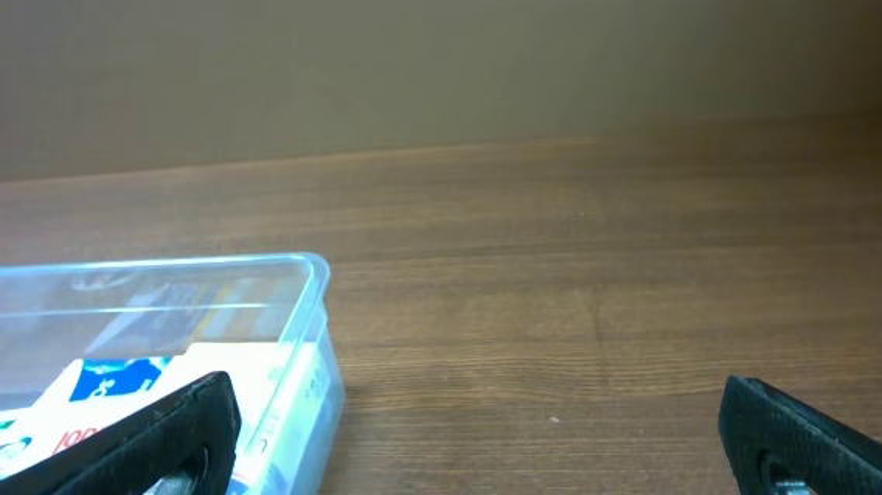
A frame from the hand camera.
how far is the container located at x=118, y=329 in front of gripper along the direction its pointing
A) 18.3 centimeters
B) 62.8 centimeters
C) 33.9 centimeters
A
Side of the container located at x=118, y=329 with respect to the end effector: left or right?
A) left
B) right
A
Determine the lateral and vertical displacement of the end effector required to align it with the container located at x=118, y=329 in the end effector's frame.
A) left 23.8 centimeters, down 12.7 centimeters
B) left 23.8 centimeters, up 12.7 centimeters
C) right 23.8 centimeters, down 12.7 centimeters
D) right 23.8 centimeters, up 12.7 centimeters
A
